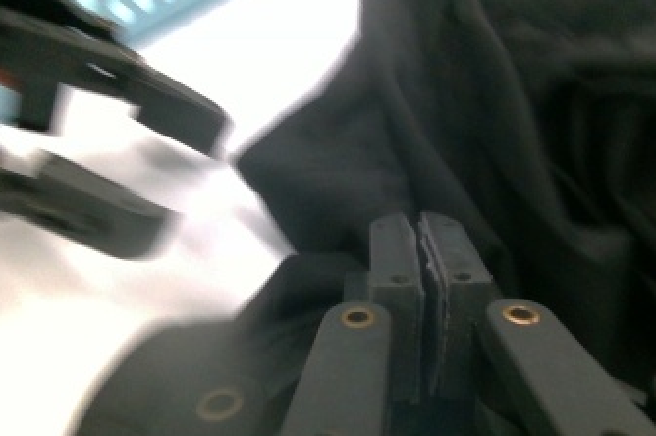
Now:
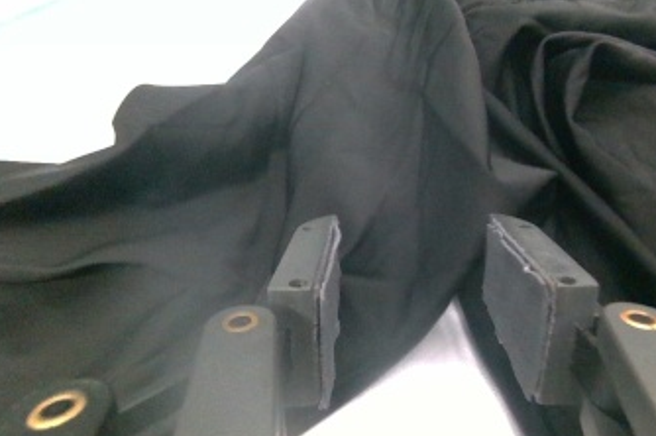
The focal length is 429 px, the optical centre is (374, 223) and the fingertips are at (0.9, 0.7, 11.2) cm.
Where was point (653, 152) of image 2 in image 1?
out of view
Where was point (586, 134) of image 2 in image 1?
[633, 210]
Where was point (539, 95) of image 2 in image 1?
[582, 159]
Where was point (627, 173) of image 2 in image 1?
out of view
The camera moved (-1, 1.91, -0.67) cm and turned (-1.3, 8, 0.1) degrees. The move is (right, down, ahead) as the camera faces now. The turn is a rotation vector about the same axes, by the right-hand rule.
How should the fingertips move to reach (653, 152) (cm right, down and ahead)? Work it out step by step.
Match in image 1: out of view, so can't triangulate
Depth ≈ 13.5 cm
Right of the camera = (x - centre x) · depth / focal length = (653 - 374) · 13.5 / 429 = 8.8 cm
Down from the camera = (y - centre y) · depth / focal length = (152 - 223) · 13.5 / 429 = -2.2 cm
Offset = (right, down, depth) - fingertips = (8.8, -2.2, 13.5) - (0.9, 0.7, 11.2) = (7.9, -2.9, 2.3) cm
Between the fingers? no
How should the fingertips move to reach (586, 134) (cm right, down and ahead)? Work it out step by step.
Match in image 1: (633, 210)
Lens distortion: small
Without the rotation = (633, 210) rotated by (1.3, -8, -0.1) degrees = (557, 201)
Disparity in y = 201 - 134 = 67 px
Pixels from centre = 201 - 223 = -22 px
Depth = (focal length · move down - pixels from centre · move ahead) / disparity = (429 · 1.91 - (-22) · (-0.67)) / 67 = (819.39 - 14.74) / 67 = 804.65 / 67 = 12.0 cm
Right of the camera = (x - centre x) · depth / focal length = (586 - 374) · 12.0 / 429 = 5.9 cm
Down from the camera = (y - centre y) · depth / focal length = (134 - 223) · 12.0 / 429 = -2.5 cm
Offset = (right, down, depth) - fingertips = (5.9, -2.5, 12.0) - (0.9, 0.7, 11.2) = (5.0, -3.2, 0.8) cm
Between the fingers? no
